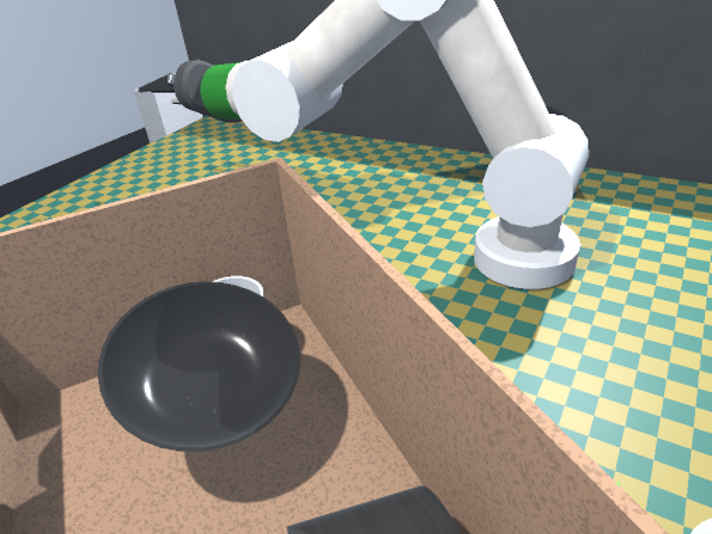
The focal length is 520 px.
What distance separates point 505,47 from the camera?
1.581 ft

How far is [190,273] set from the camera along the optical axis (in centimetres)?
48.5

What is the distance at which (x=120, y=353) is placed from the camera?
0.372 meters

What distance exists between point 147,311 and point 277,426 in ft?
0.473

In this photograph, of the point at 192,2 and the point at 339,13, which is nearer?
the point at 339,13

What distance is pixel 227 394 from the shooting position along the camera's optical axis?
0.387 m

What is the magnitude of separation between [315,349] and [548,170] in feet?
0.901

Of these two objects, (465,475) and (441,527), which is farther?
(465,475)

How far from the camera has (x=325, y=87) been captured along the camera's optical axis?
537mm

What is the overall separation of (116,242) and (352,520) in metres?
0.301

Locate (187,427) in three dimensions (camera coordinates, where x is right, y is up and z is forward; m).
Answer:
(-0.120, -0.115, 0.361)

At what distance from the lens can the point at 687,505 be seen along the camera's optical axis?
0.365 metres

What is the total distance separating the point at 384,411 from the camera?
0.411m

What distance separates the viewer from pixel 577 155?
1.684ft

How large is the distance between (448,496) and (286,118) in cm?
38.1

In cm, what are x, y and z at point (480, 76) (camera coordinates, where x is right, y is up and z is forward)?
(11.3, 17.4, 48.7)
